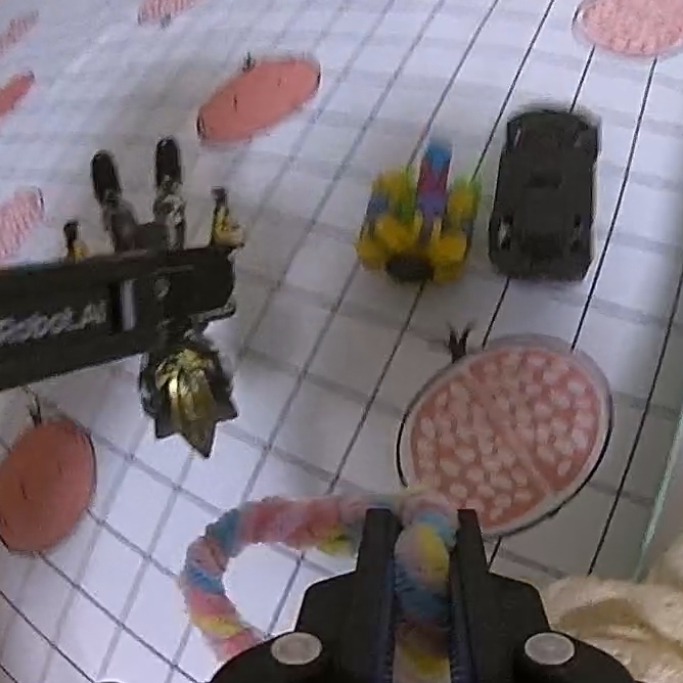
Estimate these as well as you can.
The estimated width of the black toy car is 0.033 m.
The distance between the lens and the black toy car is 0.193 m.
